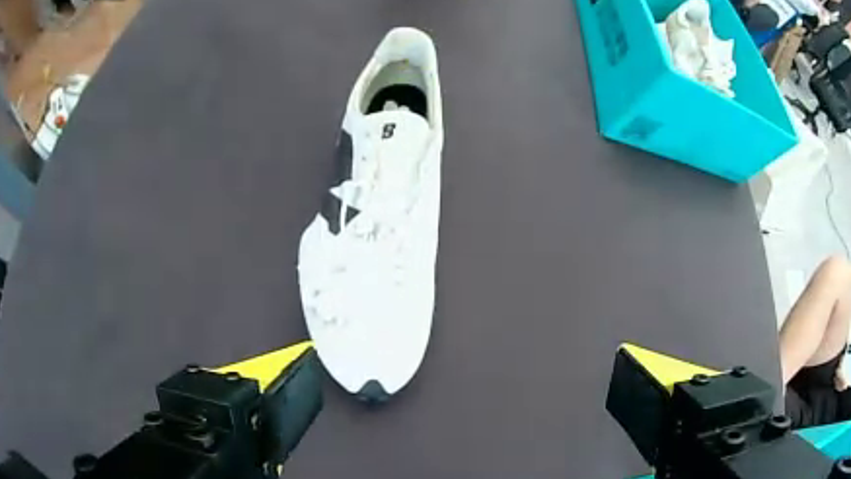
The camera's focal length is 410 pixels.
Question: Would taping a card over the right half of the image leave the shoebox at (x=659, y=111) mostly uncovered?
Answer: no

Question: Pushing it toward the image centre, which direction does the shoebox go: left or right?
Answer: left

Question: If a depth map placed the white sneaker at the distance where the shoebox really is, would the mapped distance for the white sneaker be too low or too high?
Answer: too high

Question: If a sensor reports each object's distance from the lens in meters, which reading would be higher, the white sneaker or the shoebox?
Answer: the shoebox

